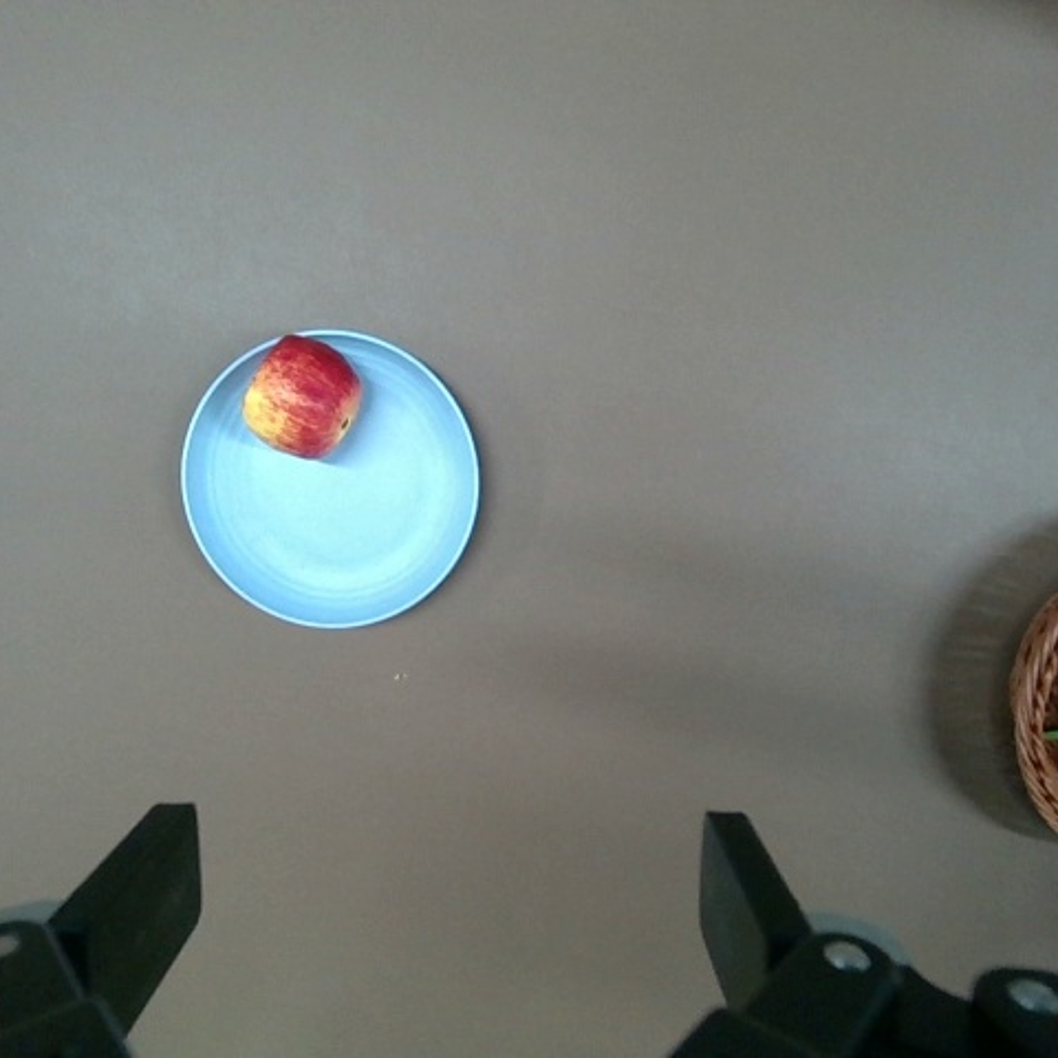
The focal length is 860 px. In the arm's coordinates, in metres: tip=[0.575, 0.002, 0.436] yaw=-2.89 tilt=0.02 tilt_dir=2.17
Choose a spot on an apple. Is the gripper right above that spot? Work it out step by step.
Apple: pixel (305, 391)
Spot straight below the gripper: (486, 558)
Gap right in the image ≈ -0.106 m
Gap up in the image ≈ 0.115 m
Image right, in the arm's axes = (cos(yaw), sin(yaw)) = (cos(-2.89), sin(-2.89)) = (-0.969, -0.249)
Image up, in the arm's axes = (-sin(yaw), cos(yaw)) = (0.249, -0.969)
Move = gap right * image right + gap up * image up = -0.106 * (-0.969, -0.249) + 0.115 * (0.249, -0.969) = (0.131, -0.085) m
Target = tip + move = (0.575, 0.002) + (0.131, -0.085) = (0.706, -0.083) m
Length of the move = sqrt(0.131^2 + (-0.085)^2) = 0.156 m
Lined up (within 0.02 m)? 0.156 >= 0.02, so no
